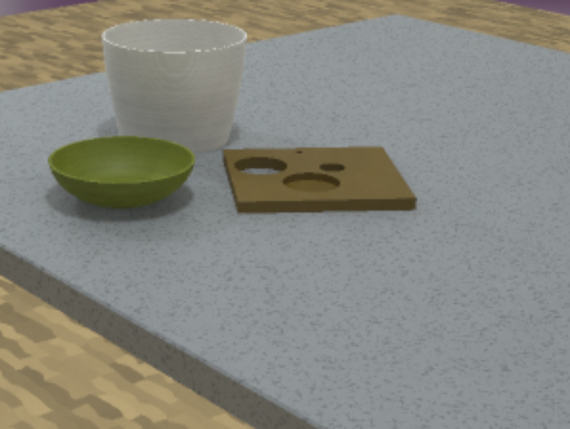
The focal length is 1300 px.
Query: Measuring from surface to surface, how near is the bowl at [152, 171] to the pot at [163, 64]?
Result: 0.050 m
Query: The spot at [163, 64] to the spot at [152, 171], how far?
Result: 0.107 m
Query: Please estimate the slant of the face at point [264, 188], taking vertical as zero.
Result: 90 deg
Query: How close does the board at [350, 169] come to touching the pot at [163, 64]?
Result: 0.026 m
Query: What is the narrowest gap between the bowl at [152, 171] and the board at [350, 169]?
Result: 0.040 m
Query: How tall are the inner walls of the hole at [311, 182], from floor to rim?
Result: 0.007 m
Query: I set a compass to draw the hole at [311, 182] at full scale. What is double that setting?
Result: 0.052 m
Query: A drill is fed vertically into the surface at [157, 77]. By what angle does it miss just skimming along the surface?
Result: 6 deg
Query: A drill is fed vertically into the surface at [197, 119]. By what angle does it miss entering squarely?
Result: 79 deg
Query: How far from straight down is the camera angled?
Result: 69 deg
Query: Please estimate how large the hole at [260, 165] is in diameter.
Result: 0.050 m
